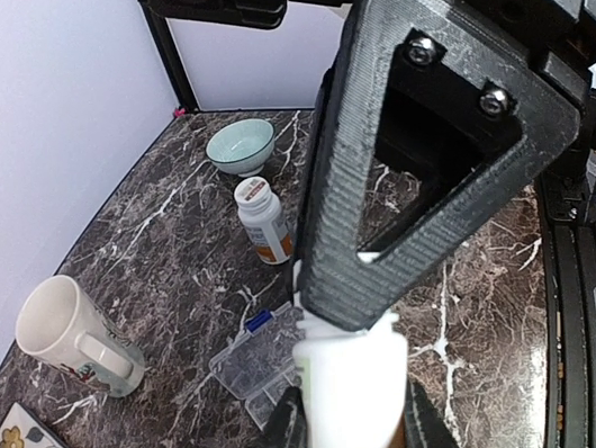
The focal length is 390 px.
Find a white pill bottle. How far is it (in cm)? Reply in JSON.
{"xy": [261, 216], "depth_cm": 41.1}
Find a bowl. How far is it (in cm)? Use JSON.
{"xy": [246, 133], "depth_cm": 60.5}
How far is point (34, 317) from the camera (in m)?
0.295
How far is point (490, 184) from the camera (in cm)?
8.2
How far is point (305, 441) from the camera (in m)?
0.074
